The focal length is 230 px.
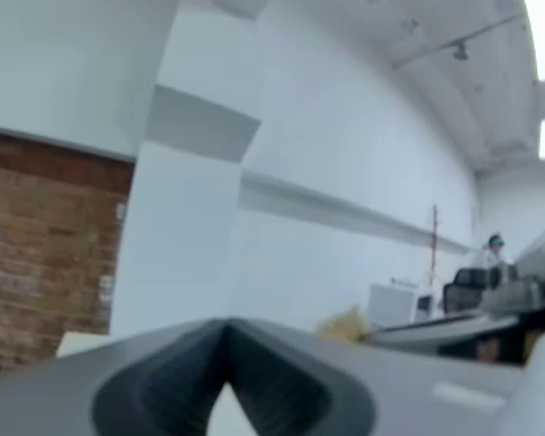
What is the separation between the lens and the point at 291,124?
46.07 inches

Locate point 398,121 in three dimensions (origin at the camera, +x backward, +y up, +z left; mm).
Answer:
(-1966, 844, -1165)

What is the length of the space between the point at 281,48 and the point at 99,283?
1.529 m

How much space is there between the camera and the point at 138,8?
2.337 ft

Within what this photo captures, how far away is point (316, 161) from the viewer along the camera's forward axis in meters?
1.251

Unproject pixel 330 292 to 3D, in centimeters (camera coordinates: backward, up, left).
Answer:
(-150.7, -48.2, -38.2)

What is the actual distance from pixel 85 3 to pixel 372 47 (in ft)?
7.614

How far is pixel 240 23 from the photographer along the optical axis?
792 millimetres

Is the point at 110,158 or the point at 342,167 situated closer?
the point at 110,158

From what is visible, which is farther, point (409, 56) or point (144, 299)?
point (409, 56)

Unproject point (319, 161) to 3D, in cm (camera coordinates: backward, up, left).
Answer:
(-126.5, 30.3, -26.1)

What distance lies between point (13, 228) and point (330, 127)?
1650mm

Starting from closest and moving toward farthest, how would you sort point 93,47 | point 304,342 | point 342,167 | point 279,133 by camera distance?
point 304,342
point 93,47
point 279,133
point 342,167

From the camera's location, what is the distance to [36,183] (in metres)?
0.603

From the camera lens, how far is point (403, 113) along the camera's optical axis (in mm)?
2059

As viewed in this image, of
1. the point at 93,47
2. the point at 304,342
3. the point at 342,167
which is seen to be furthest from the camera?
the point at 342,167

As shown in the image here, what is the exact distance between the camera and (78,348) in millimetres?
474

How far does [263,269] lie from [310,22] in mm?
1710

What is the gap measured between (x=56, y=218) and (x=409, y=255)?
269.3 cm

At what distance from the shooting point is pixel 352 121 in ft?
4.932

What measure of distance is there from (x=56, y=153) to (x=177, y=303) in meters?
0.759

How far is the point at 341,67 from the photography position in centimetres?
152.3

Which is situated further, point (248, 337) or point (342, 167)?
point (342, 167)
